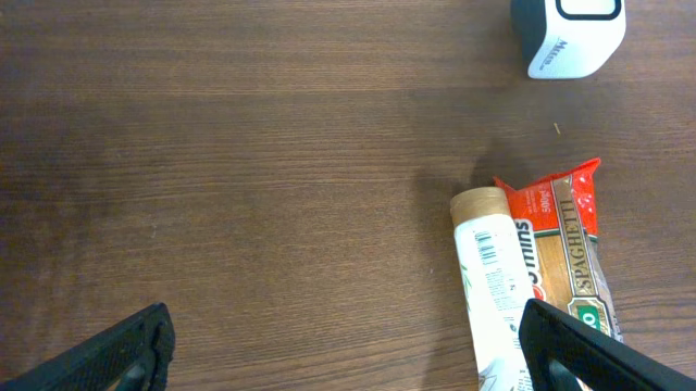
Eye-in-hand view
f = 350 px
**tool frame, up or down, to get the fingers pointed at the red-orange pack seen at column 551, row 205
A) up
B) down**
B

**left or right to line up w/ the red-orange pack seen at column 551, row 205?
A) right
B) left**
A

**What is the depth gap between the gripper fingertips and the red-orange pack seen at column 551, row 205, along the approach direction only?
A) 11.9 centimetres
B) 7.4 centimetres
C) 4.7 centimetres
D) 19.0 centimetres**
D

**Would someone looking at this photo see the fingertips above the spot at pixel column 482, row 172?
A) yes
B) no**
B

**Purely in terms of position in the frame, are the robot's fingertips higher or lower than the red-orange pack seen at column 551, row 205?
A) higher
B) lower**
B

